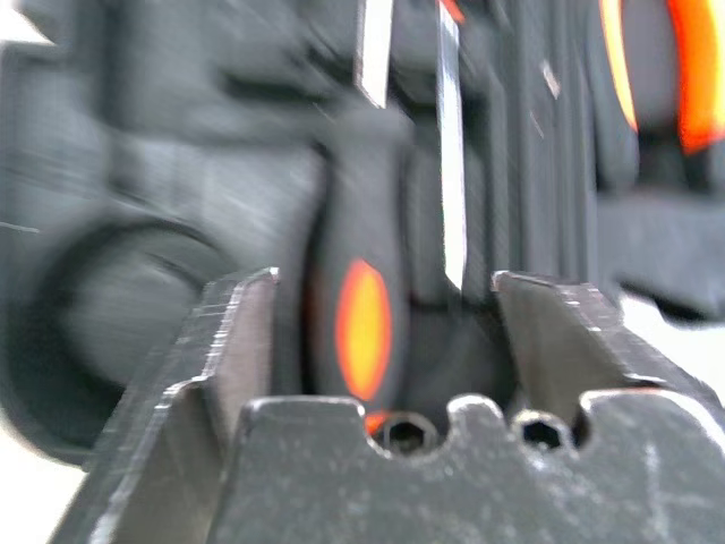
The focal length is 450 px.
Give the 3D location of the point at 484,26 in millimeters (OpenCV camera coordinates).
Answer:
(38, -72, 136)

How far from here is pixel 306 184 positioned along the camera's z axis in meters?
0.123

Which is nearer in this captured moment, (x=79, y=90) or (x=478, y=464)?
(x=478, y=464)

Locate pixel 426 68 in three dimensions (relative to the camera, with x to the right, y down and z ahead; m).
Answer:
(0.020, -0.058, 0.133)

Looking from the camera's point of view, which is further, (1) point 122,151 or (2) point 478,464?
(1) point 122,151

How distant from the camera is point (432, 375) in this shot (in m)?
0.131

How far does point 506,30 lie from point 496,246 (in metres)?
0.066

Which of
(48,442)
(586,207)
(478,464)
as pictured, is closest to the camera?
(478,464)

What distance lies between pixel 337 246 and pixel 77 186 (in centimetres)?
7.0

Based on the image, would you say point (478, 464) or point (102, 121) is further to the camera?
point (102, 121)

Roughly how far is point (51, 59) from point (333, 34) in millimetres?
76

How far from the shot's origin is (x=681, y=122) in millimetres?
144

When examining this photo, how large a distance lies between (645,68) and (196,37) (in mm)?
140

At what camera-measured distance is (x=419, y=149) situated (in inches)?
5.18

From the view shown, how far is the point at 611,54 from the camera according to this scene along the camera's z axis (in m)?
0.135

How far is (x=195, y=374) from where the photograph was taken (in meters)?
0.062

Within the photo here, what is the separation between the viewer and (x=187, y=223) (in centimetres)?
12.3

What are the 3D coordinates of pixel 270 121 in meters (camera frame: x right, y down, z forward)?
(-0.026, -0.041, 0.130)

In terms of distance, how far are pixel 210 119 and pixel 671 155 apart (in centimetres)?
14.2

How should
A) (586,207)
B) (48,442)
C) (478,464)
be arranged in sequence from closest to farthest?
1. (478,464)
2. (48,442)
3. (586,207)

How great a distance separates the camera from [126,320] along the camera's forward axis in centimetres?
12.1

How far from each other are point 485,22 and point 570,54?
1.06 inches

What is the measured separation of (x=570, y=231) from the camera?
12.7 cm
